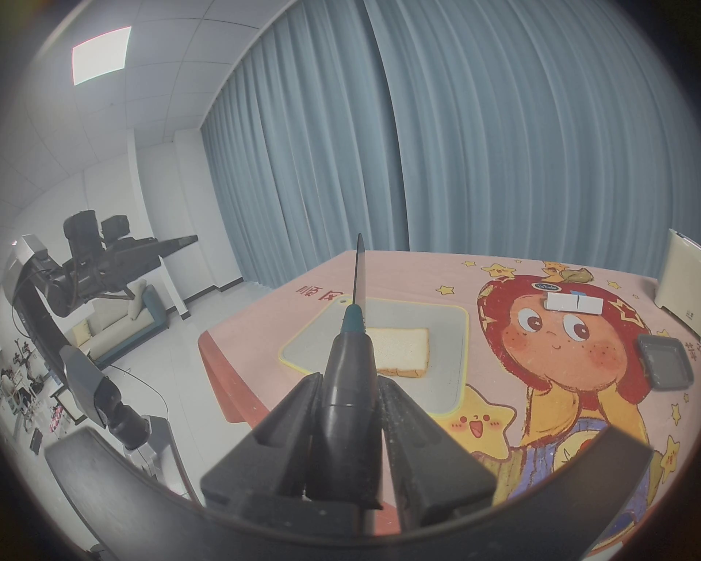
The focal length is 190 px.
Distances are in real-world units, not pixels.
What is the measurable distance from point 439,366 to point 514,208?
93.3 centimetres

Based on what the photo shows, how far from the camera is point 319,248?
1.618 metres

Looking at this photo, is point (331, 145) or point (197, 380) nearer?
point (331, 145)

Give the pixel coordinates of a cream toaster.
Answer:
(683,281)

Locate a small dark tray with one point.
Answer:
[662, 361]

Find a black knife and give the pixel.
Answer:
[358,274]

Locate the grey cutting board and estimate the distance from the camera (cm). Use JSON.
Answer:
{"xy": [445, 344], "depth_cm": 22.8}

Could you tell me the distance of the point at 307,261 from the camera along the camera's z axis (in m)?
1.794

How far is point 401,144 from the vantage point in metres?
0.827

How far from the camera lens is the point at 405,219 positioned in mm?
1061

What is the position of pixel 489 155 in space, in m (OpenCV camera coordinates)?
(0.633, -0.573, 0.648)

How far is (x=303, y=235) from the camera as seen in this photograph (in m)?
1.670

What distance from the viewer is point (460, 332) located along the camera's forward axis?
0.793ft

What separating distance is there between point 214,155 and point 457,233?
3273 mm

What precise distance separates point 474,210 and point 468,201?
0.196 feet

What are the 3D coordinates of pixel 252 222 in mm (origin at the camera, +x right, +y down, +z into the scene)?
(-1212, -719, 2131)

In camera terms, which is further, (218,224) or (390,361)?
(218,224)

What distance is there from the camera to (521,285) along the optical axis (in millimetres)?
304

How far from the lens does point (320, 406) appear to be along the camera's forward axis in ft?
0.207

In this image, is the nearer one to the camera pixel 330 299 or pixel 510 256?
pixel 330 299

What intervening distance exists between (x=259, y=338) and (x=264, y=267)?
7.697ft
